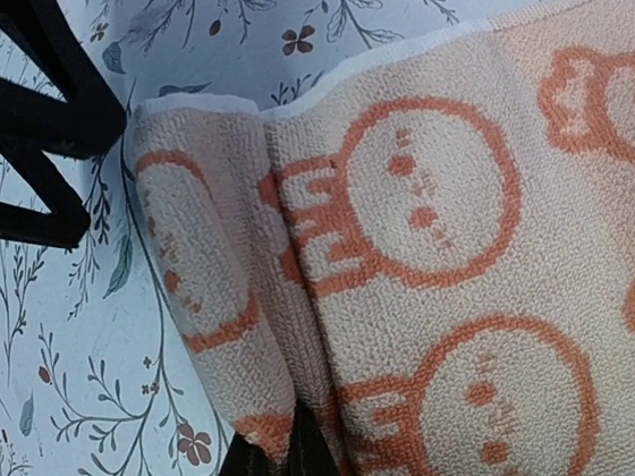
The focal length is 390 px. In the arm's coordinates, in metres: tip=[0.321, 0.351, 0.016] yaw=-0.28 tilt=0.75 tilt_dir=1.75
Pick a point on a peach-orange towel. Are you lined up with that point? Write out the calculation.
Peach-orange towel: pixel (397, 249)
Spot straight below the gripper: (294, 413)
Error right in the image ≈ 0.032 m
Error up in the image ≈ 0.045 m
Image right, in the arm's axes = (cos(yaw), sin(yaw)) = (cos(-0.28), sin(-0.28)) = (0.961, -0.276)
Image up, in the arm's axes = (-sin(yaw), cos(yaw)) = (0.276, 0.961)
Move = error right × image right + error up × image up = 0.032 × (0.961, -0.276) + 0.045 × (0.276, 0.961) = (0.043, 0.034) m
Goal = tip + move = (0.321, 0.351) + (0.043, 0.034) = (0.364, 0.385) m
Length of the move = √(0.043² + 0.034²) = 0.055 m
Lined up (within 0.02 m)? 0.055 ≥ 0.02, so no
